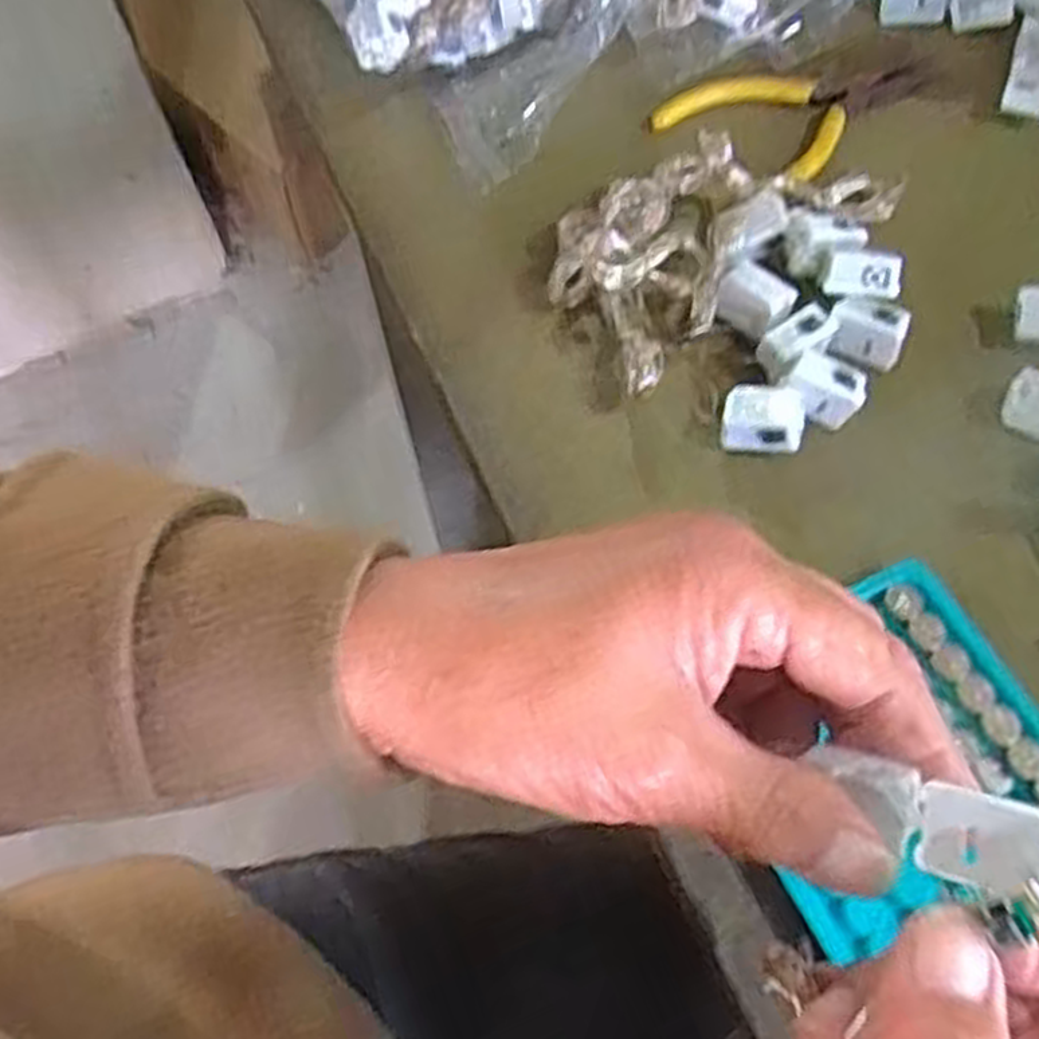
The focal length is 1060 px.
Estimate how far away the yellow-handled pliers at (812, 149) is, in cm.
44.3
